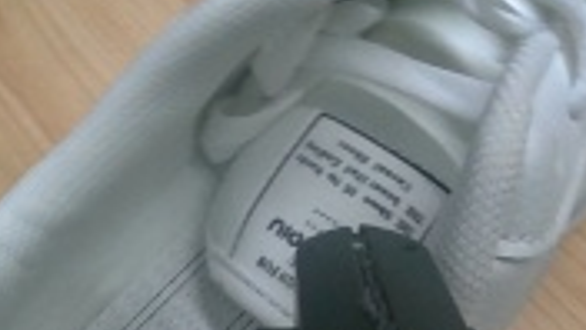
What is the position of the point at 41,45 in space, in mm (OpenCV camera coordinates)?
(-83, -39, 245)

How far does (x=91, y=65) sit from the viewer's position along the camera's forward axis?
24.1 centimetres

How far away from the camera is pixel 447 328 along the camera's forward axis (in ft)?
0.28

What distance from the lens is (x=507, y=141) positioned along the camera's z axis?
0.461 feet

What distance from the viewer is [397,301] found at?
0.09m

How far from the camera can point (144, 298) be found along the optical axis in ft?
0.60

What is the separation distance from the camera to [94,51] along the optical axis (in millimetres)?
244

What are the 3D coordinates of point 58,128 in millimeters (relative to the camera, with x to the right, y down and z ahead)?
(-73, -11, 227)

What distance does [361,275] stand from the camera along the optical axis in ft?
0.36

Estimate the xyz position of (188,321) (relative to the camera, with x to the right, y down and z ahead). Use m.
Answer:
(-0.027, 0.040, 0.180)

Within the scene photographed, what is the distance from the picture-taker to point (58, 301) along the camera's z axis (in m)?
0.17

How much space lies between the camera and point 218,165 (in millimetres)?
181
